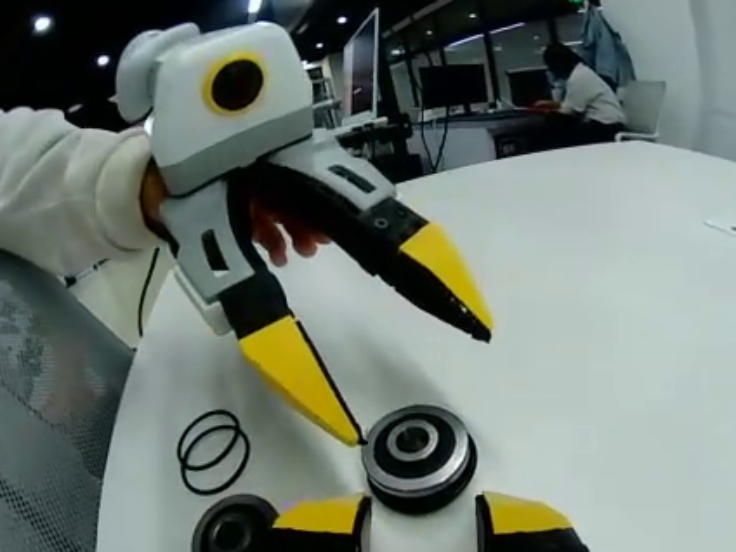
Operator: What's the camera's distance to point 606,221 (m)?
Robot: 0.31 m.
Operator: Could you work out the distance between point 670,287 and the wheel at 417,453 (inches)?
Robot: 8 in.
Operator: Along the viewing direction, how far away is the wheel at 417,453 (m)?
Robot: 0.12 m.
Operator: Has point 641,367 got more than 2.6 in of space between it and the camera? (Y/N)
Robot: Y.
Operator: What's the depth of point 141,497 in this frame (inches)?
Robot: 6 in.
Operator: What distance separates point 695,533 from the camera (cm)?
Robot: 6 cm.
